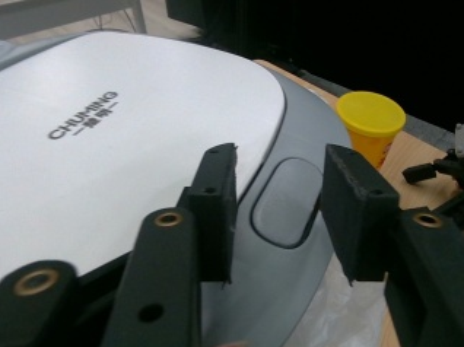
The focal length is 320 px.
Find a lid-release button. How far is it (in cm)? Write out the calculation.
Location: (286, 199)
Opposite edges: (262, 194), (312, 209)
Span in the image = sqrt((312 - 262)^2 + (209 - 194)^2) = 52 px
Physical span ≈ 2.0 cm
Depth = focal length * physical span / span in the image = 320 * 2.0 / 52 = 12.3 cm
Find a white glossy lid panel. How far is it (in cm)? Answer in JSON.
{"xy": [83, 146], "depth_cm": 12.8}
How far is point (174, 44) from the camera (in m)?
0.190
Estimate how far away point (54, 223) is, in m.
0.094
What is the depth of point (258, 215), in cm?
11.2
